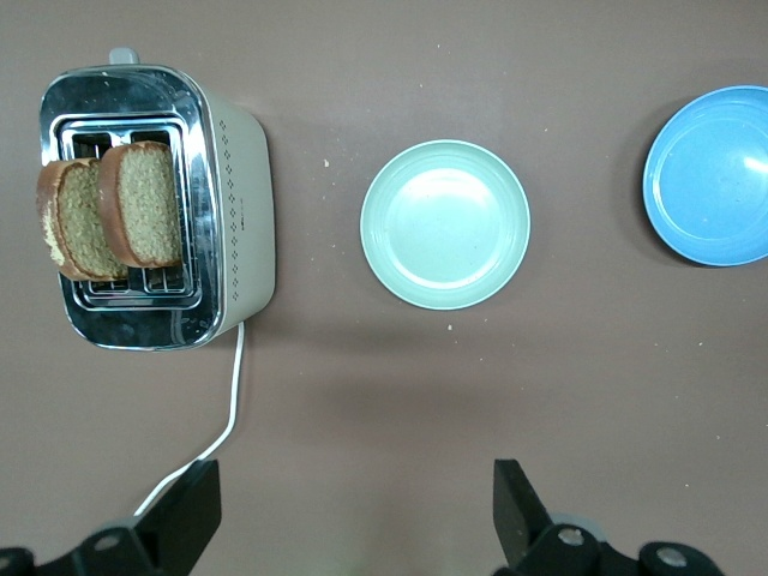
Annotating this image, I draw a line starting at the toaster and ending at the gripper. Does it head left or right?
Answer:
Right.
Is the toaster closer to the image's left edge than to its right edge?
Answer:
Yes.
